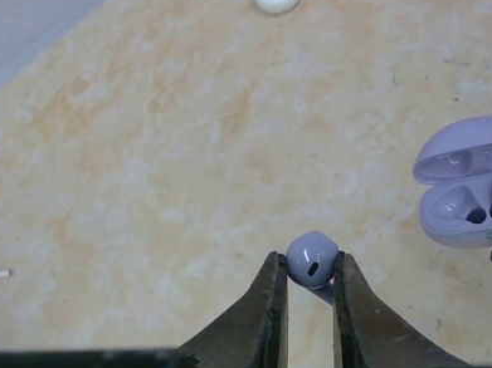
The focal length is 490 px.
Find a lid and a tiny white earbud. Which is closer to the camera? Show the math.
Lid: at (487, 143), depth ≈ 16.7 cm
Tiny white earbud: at (311, 256), depth ≈ 13.7 cm
Comparison: 13.7 < 16.7
Answer: tiny white earbud
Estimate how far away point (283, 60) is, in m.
0.48
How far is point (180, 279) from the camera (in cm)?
41.1
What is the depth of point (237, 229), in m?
0.42
